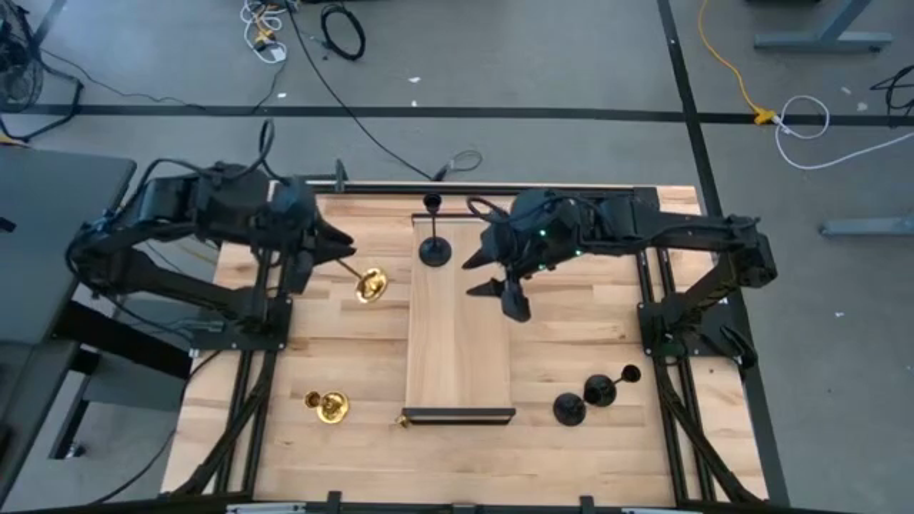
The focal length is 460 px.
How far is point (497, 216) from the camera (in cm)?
71.1
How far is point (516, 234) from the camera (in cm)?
65.5
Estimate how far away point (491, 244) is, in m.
0.626
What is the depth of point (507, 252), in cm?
61.8
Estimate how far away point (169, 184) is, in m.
0.564
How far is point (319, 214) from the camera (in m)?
0.671
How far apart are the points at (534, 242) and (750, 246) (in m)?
0.287
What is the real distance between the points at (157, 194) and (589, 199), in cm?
55.0
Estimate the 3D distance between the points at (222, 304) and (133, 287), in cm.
15.9
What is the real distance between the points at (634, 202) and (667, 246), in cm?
8.0
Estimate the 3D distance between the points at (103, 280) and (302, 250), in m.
0.339
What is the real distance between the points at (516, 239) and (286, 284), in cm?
32.0
